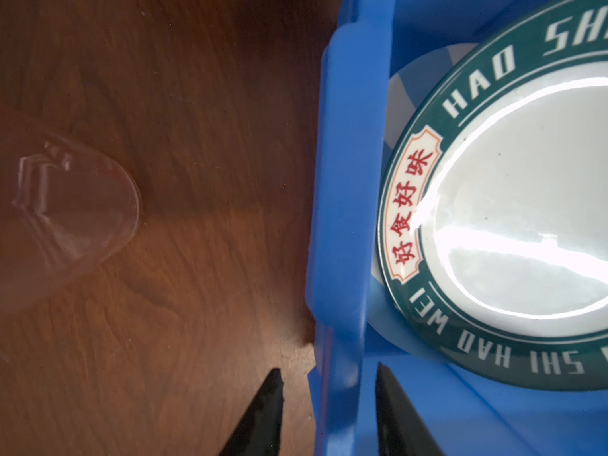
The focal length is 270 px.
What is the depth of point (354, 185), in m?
0.08
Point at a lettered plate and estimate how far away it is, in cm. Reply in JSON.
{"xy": [554, 176], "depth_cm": 14.7}
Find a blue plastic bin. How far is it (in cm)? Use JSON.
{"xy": [527, 427], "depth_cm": 14.2}
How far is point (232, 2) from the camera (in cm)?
16.0
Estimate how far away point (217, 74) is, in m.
0.16
